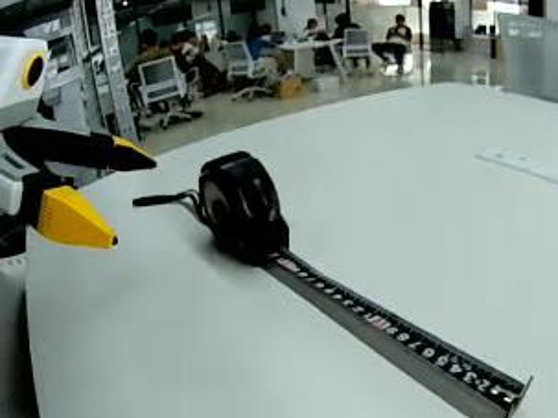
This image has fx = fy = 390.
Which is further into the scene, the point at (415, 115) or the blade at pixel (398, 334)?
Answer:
The point at (415, 115)
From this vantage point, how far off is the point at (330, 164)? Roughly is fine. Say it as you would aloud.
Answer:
Four hundred ninety-eight millimetres
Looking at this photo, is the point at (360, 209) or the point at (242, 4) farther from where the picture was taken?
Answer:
The point at (242, 4)
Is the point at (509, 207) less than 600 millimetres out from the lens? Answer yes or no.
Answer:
Yes
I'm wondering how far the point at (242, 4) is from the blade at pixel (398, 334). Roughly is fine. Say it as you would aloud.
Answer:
Six thousand five hundred forty-two millimetres
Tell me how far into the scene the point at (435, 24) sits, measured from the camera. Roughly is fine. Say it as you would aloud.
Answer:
Five thousand eighty millimetres
